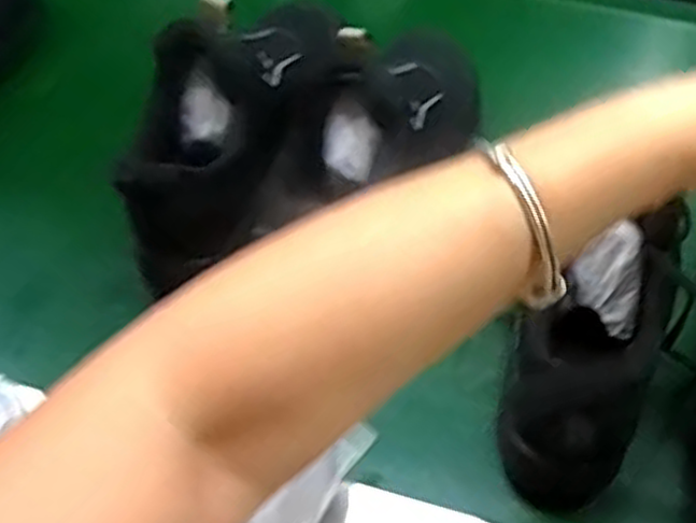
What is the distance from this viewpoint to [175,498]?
0.801 feet

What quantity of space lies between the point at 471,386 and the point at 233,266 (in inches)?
13.41

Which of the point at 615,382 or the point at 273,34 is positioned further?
the point at 273,34

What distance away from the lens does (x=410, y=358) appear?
285 millimetres

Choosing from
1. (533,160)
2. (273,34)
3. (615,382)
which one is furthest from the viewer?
(273,34)

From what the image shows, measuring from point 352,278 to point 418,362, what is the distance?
4.4 centimetres

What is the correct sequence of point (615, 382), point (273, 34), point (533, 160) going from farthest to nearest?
point (273, 34)
point (615, 382)
point (533, 160)

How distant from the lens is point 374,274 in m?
0.270

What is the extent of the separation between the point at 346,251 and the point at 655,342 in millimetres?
281

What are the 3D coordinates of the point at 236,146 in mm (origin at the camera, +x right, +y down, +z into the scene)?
(-78, -79, 619)

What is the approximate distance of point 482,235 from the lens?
0.279m

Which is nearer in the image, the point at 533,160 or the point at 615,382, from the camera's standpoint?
the point at 533,160

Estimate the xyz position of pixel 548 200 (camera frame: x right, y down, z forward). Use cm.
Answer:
(7.2, -2.1, 29.0)

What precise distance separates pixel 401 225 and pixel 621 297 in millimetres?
279

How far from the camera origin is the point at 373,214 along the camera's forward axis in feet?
0.933

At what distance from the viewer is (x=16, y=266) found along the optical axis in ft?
2.453

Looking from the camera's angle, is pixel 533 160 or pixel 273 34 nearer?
pixel 533 160

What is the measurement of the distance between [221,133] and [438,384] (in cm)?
24.3

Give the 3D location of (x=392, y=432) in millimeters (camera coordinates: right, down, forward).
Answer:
(32, 121, 563)

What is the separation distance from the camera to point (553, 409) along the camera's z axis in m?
0.444

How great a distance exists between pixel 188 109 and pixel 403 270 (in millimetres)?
395

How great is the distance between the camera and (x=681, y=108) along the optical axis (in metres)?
0.289

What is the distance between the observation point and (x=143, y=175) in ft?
1.800
